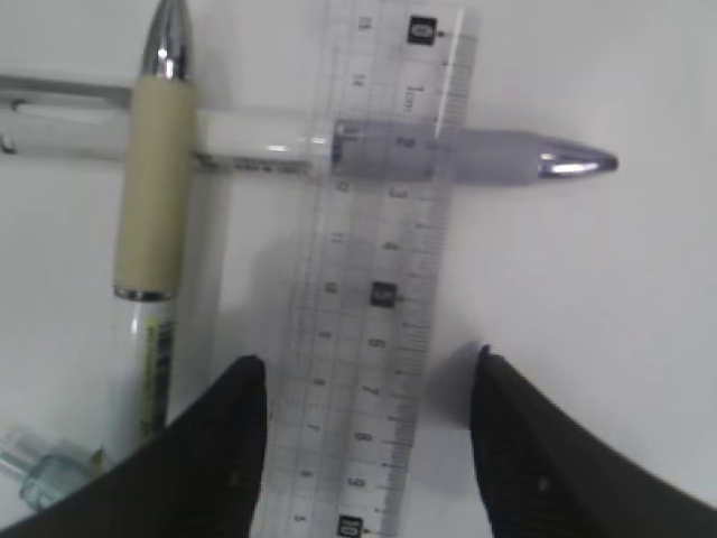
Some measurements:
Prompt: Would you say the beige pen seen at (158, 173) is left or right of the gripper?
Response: left

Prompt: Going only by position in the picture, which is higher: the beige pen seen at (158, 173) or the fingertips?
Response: the beige pen seen at (158, 173)

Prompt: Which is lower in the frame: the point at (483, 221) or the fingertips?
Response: the fingertips

